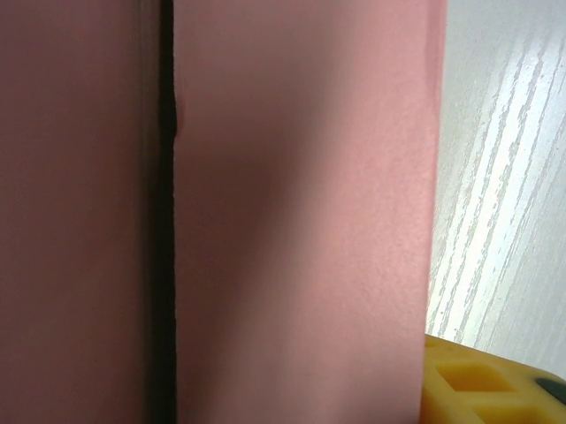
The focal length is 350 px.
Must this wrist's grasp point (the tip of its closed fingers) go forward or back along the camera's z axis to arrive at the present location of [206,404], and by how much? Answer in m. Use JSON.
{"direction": "back", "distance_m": 0.036}

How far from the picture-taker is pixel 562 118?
0.135m

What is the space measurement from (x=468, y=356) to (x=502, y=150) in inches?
3.98

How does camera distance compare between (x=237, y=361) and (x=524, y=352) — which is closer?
(x=237, y=361)

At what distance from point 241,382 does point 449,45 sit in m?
0.144

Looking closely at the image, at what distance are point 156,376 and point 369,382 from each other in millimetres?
40

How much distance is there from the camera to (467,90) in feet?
0.452

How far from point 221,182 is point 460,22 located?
13.5 centimetres

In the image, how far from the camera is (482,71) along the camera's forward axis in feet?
0.448

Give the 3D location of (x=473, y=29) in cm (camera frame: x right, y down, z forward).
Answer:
(7.6, -7.2, 13.5)

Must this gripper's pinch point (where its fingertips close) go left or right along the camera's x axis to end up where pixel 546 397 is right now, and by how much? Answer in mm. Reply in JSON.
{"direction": "right", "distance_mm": 43}

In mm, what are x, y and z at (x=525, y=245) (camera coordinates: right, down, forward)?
(102, 14, 142)

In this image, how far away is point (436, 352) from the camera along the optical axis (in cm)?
7.3

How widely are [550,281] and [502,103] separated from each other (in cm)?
7.6

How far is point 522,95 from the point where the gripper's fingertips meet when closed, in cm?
13.1

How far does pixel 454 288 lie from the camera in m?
0.147

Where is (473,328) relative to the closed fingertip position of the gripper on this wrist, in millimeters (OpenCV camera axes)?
(81, 15, 55)

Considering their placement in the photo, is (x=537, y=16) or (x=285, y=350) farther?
(x=537, y=16)

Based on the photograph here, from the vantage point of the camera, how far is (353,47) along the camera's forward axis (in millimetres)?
51

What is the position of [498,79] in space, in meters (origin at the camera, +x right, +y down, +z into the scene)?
(0.087, -0.052, 0.136)

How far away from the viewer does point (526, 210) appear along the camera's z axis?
0.140 metres

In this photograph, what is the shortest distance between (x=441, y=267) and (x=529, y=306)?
40 millimetres

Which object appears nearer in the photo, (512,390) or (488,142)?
(512,390)

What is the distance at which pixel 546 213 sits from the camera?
14.0 cm

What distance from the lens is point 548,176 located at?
13.8cm
